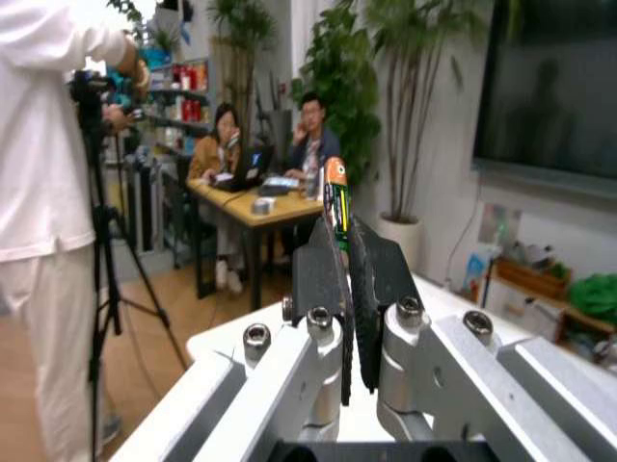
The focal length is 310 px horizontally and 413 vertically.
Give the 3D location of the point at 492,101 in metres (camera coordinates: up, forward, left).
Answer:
(0.703, 2.204, -1.335)

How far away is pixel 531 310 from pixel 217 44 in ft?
11.913

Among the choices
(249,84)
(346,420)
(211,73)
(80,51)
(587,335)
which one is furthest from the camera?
(249,84)

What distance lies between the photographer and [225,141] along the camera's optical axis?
8.468 ft

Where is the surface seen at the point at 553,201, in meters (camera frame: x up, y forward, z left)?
(0.160, 2.066, -1.667)

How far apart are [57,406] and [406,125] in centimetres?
254.9

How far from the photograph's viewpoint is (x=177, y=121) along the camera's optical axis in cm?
324.8

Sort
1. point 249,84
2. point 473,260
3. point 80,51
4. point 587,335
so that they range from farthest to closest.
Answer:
point 249,84 > point 473,260 > point 587,335 > point 80,51

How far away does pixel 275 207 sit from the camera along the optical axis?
6.266 ft

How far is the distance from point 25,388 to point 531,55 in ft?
11.110

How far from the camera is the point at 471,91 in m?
2.394

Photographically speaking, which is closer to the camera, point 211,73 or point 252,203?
point 252,203

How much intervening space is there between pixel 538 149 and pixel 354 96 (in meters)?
1.463

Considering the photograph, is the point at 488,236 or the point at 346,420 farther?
the point at 488,236

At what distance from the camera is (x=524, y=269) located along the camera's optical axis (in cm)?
195.0

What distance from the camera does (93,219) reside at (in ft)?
3.697

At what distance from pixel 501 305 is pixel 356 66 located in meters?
1.842

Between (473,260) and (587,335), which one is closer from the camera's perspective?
(587,335)

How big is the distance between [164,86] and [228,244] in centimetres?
164.6

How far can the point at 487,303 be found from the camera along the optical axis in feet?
6.974

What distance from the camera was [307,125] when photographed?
2.563m

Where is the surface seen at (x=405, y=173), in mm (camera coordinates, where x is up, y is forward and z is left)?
(408, 2843, -920)

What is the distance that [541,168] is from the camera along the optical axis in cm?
200.7
